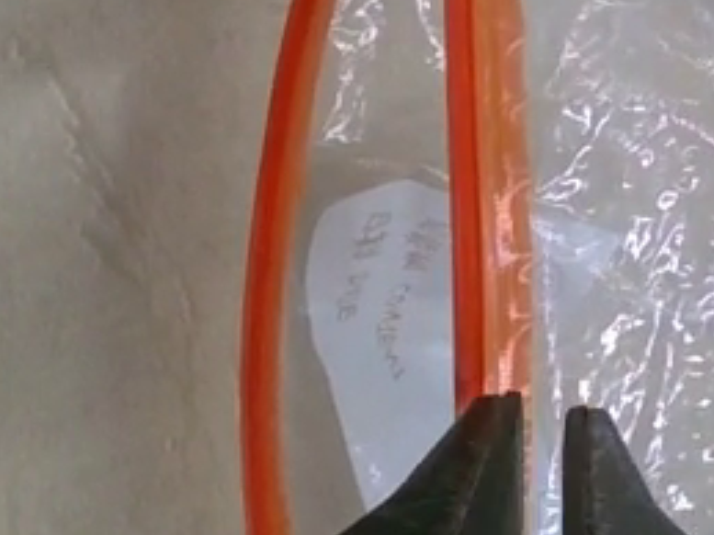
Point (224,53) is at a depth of 197 mm.
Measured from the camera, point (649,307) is 264 mm away.
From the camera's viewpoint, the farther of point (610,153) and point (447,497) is point (610,153).
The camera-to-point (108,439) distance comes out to 226 mm.
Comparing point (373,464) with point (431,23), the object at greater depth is point (373,464).
